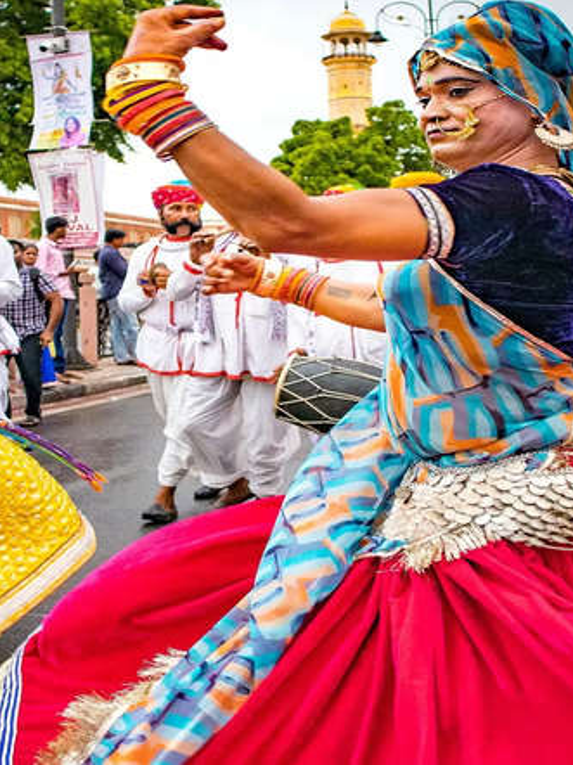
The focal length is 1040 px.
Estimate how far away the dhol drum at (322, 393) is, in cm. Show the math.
Opposite edges: (276, 384), (379, 384)
Physical size ≈ 30.8 cm
Size in pixels = 379 − 276 = 103 px
Depth = focal length × physical size / size in pixels = 1040 × 30.8 / 103 = 311.0 cm
